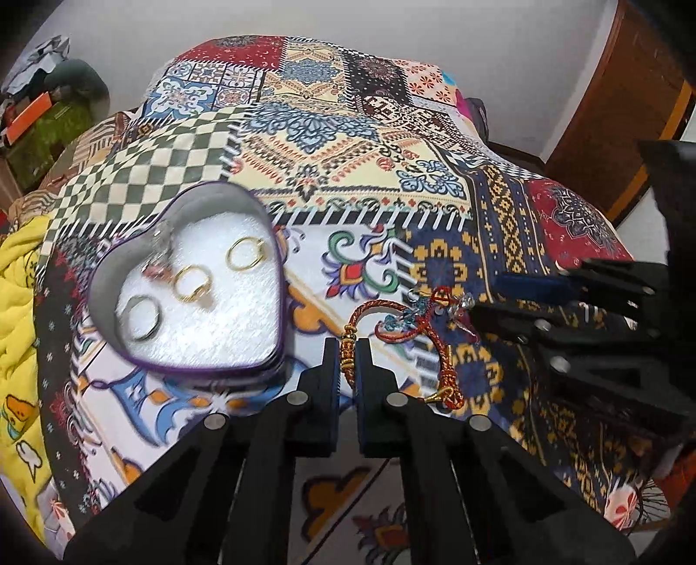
is the point at (155, 167) closer than 6.2 centimetres to the camera
Return JSON.
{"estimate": false}

Which sits further from the lens, the point at (401, 501) or the point at (529, 138)? Return JSON.
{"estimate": "point at (529, 138)"}

what's the real distance the point at (529, 138) to the point at (415, 155)
(Unit: centimeters) A rough figure will do. Return JSON.
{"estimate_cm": 206}

When you look at this photo, can you tell me which of the two, the point at (415, 155) or the point at (343, 388), is positioned farther away from the camera that took it? Return JSON.
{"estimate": "point at (415, 155)"}

Camera-wise, the point at (516, 287) or the point at (413, 105), which is closer? Return JSON.
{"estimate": "point at (516, 287)"}

